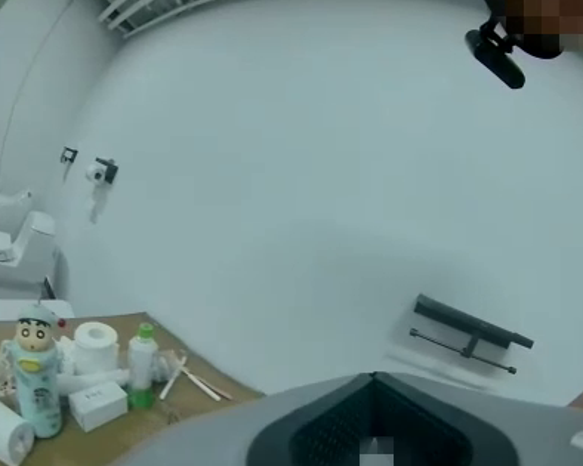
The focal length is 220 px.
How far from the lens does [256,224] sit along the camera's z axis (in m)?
0.718

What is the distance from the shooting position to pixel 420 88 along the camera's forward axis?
61.4 cm

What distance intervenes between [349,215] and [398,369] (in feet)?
1.426

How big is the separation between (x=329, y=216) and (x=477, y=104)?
617 millimetres

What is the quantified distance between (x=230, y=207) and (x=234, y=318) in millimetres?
355

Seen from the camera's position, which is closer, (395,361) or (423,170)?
(395,361)

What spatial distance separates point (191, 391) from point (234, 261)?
390mm

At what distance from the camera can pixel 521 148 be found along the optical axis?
431 millimetres

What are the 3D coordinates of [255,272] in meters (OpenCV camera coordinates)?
(-0.110, 0.116, 0.681)

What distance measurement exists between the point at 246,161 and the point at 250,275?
0.388 metres

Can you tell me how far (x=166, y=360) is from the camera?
542 millimetres

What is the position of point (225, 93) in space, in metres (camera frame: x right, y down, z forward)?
(-0.317, -0.609, 0.971)

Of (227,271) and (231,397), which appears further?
(227,271)

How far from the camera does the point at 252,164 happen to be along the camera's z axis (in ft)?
2.582

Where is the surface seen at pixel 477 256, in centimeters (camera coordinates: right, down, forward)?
(45.9, 4.8, 43.2)

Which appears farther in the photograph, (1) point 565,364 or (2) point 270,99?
(2) point 270,99

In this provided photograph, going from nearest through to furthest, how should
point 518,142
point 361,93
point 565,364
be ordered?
point 565,364 < point 518,142 < point 361,93

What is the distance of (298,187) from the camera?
0.689 m

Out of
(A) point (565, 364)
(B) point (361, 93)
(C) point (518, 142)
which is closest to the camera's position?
(A) point (565, 364)

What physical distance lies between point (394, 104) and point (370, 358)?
2.544 feet

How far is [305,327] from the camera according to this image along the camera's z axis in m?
0.580

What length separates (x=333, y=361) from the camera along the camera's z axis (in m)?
0.528

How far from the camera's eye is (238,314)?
2.220ft
